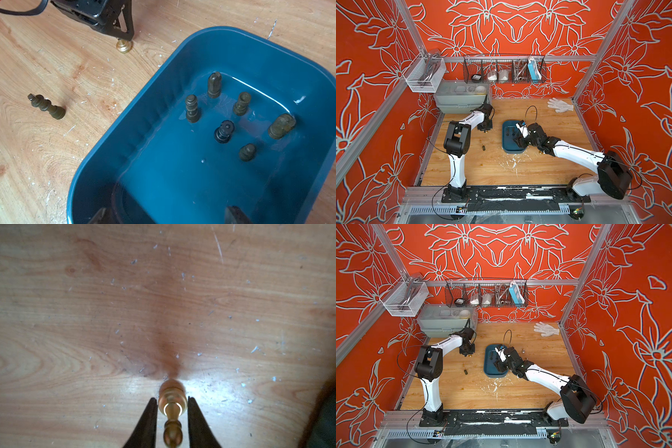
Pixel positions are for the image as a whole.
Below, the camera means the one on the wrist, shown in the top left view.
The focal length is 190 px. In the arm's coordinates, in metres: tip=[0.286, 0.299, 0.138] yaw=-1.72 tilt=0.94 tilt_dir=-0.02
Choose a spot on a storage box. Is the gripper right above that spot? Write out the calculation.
Storage box: at (313, 74)
Where the gripper would land: (188, 214)
Offset right in the image ~ 0.128 m
Offset up in the image ~ 0.112 m
Image right, in the arm's axes = (cos(yaw), sin(yaw)) = (cos(-1.72), sin(-1.72)) = (-0.149, -0.989)
Image up, in the arm's axes = (-sin(yaw), cos(yaw)) = (0.989, -0.149)
Move = offset right * image right + offset up * image up = 0.128 * (-0.149, -0.989) + 0.112 * (0.989, -0.149) = (0.092, -0.143) m
Target = tip + move = (0.286, 0.299) + (0.092, -0.143) = (0.378, 0.156) m
Distance to move = sqrt(0.092**2 + (-0.143)**2) = 0.170 m
Lined up (within 0.02 m)? 0.170 >= 0.02, so no
